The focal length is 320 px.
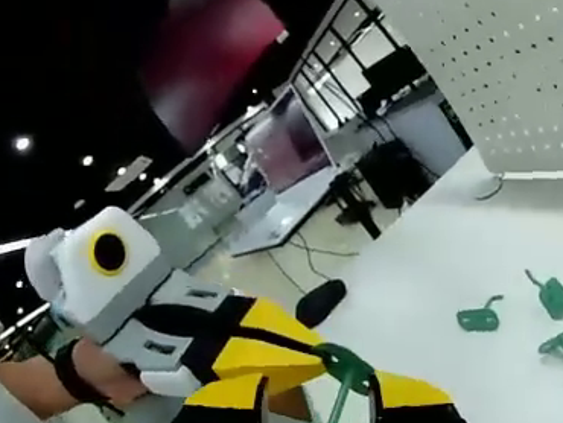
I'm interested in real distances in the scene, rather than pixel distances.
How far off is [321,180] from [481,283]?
1.735 ft

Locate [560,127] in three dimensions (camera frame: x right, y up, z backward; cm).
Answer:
(32.9, 10.8, -26.8)

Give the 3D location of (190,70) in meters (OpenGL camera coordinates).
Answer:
(-0.252, 0.379, -0.789)

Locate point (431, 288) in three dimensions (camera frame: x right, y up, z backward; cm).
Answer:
(18.1, -9.3, -35.3)

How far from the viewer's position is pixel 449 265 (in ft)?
1.19

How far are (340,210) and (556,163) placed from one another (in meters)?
3.60

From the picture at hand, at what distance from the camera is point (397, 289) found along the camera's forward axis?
40.4 centimetres

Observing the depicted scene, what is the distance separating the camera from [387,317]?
0.37 m

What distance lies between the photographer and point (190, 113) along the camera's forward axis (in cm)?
89.7

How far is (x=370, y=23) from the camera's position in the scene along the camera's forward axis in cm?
412.1

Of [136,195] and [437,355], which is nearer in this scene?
[437,355]

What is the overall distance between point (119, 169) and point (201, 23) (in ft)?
16.29

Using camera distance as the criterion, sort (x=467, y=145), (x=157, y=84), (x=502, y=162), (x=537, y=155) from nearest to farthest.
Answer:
(x=537, y=155), (x=502, y=162), (x=157, y=84), (x=467, y=145)

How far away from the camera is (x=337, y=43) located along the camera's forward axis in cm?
501.9

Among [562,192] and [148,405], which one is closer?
[148,405]

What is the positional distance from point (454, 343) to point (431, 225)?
26.2cm

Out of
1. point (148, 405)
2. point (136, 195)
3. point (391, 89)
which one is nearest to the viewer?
point (148, 405)

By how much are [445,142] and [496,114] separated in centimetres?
202.9

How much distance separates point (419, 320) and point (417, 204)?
0.32 metres

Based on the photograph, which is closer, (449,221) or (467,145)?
(449,221)

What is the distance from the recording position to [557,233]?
0.25 metres

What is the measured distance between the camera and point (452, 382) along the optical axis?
218 mm

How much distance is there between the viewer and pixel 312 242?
3.69m
